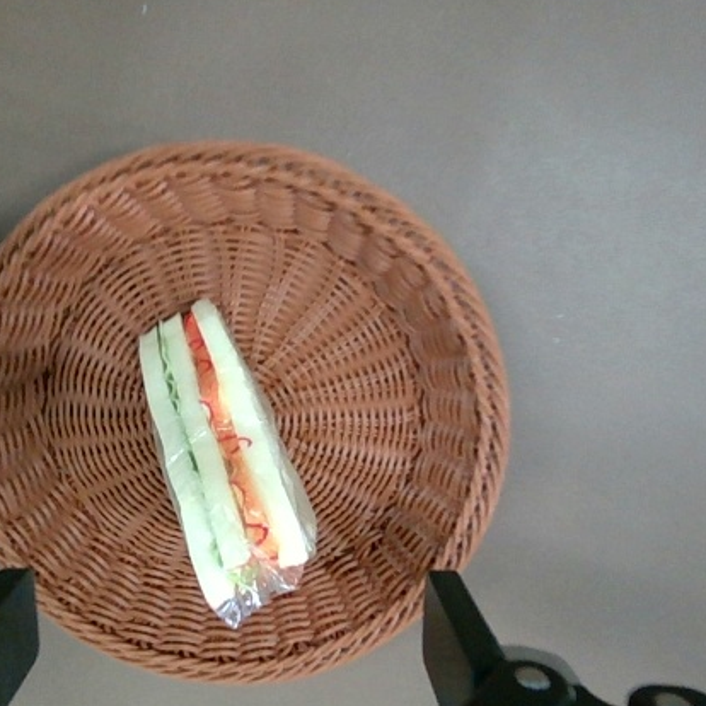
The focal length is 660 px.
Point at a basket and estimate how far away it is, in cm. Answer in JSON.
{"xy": [357, 318], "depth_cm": 36.5}
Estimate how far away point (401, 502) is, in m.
0.39
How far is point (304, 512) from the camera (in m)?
0.31
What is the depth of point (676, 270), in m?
0.37
